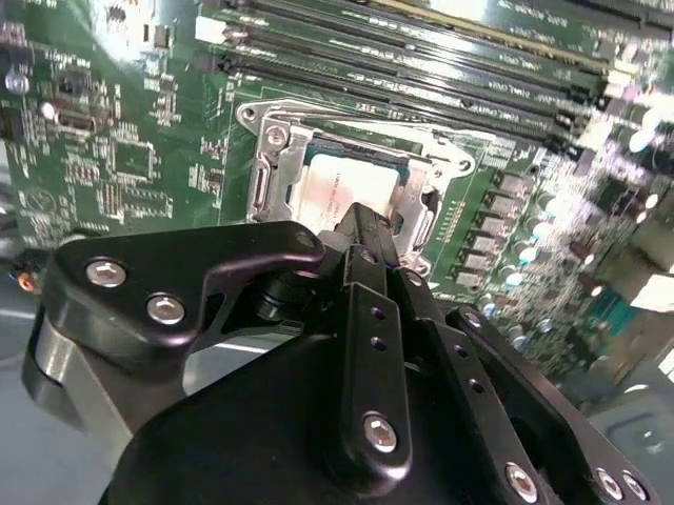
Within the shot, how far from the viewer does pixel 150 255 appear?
0.079m

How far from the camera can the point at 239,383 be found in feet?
0.224

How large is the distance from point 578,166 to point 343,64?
115 mm

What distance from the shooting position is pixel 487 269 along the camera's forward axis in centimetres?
21.5

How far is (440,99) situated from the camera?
0.168 m

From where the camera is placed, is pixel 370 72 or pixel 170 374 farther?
pixel 370 72

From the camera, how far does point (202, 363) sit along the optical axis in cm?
21.6

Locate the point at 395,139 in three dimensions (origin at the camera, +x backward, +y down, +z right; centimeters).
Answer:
(-17.6, -4.7, 2.5)

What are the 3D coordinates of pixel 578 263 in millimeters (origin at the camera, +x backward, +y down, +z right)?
(-215, 7, 127)

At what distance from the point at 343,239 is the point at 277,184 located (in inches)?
2.15

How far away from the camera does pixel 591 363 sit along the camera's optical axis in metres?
0.220

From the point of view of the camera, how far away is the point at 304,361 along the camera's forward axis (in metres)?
0.079

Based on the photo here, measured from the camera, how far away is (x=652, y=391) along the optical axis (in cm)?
19.9

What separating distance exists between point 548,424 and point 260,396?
68 mm

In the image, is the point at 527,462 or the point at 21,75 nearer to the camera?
the point at 527,462

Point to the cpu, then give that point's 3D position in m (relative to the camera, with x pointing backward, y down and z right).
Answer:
(339, 187), at (-0.179, -0.027, 0.002)

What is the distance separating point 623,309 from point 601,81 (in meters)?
0.123

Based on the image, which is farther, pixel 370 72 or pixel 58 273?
pixel 370 72
